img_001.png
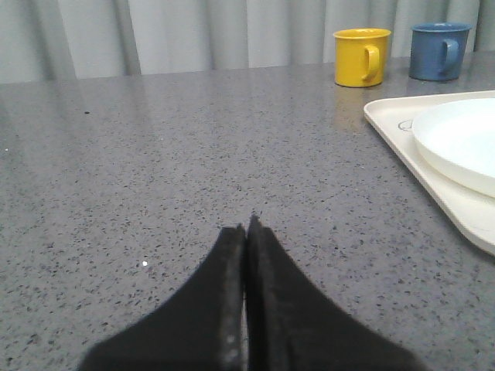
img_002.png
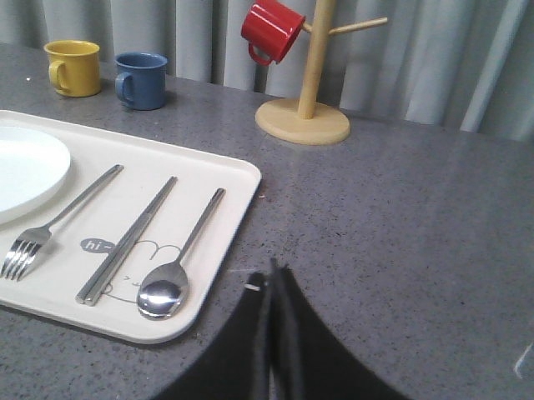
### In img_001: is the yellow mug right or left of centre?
right

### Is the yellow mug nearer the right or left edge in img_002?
left

